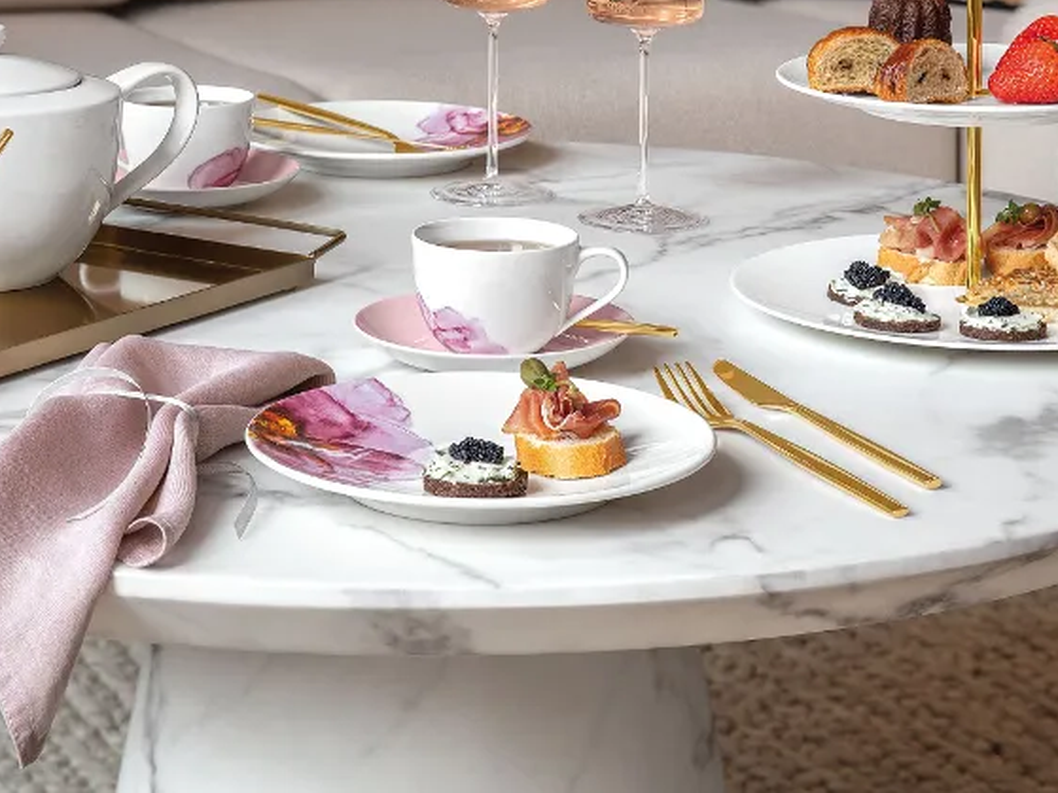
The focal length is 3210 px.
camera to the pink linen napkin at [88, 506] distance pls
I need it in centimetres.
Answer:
141.9 cm
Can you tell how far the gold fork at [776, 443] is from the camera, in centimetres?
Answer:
148.9 cm
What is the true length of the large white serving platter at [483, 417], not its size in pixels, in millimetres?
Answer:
209 mm
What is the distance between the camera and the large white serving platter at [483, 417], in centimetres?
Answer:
151.2 cm
